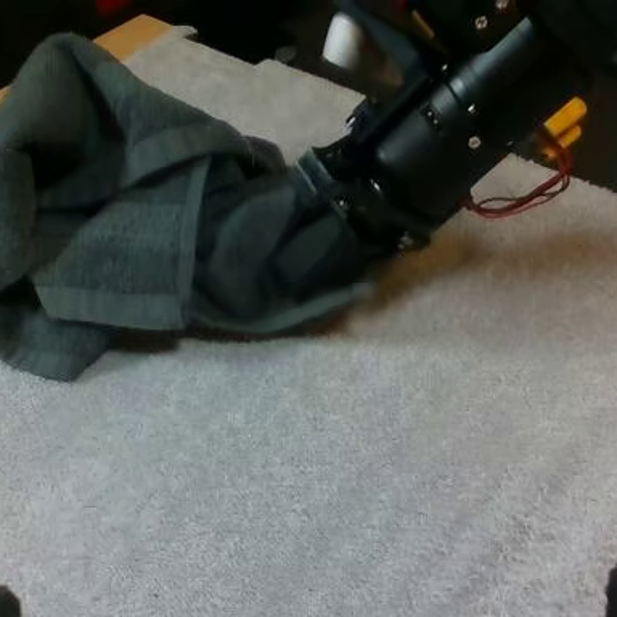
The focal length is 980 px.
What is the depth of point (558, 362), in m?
0.537
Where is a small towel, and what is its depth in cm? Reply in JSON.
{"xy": [66, 217], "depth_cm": 55.6}
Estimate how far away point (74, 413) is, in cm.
51.4
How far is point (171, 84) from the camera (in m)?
0.767
